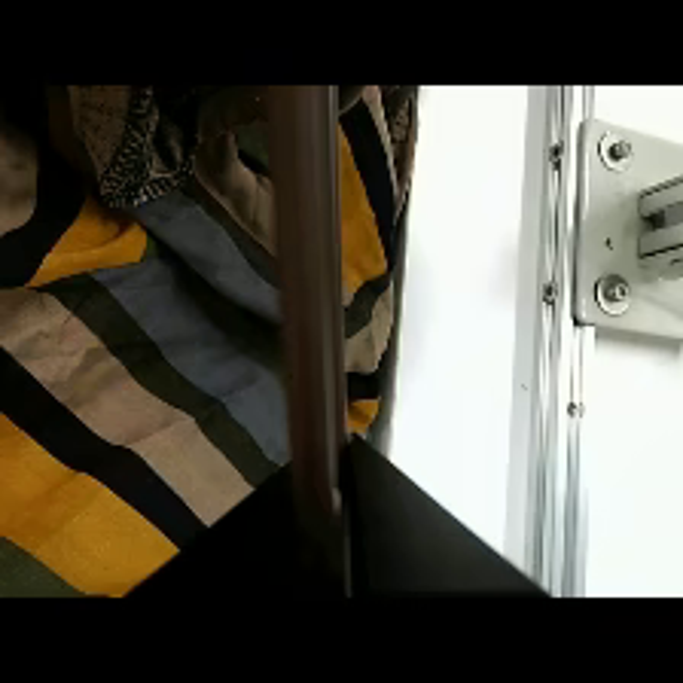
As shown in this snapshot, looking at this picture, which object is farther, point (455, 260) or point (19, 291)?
point (455, 260)

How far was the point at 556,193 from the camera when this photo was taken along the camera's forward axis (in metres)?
0.345

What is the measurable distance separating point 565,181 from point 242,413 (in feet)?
0.636

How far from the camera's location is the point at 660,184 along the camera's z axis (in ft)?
1.089

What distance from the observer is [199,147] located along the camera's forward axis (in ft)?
0.829

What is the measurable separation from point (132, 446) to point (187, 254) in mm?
67

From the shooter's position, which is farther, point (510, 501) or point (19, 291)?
point (510, 501)

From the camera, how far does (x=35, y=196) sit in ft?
0.714

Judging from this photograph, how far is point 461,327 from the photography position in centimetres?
32.7

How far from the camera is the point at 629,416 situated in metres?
0.344

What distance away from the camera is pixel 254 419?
0.872ft

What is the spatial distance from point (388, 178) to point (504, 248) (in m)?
0.081

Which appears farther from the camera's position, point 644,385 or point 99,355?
point 644,385

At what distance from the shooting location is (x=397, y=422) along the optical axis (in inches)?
12.26

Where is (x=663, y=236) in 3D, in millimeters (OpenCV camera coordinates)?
(150, -51, 319)

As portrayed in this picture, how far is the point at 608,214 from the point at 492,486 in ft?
0.443

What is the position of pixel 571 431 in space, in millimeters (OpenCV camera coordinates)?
(112, 35, 323)

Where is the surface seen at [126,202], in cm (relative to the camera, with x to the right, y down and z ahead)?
(-6.1, -4.8, 23.3)

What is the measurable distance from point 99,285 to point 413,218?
5.89 inches

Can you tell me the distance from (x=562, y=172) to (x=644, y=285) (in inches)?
2.58

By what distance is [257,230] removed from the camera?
0.267m
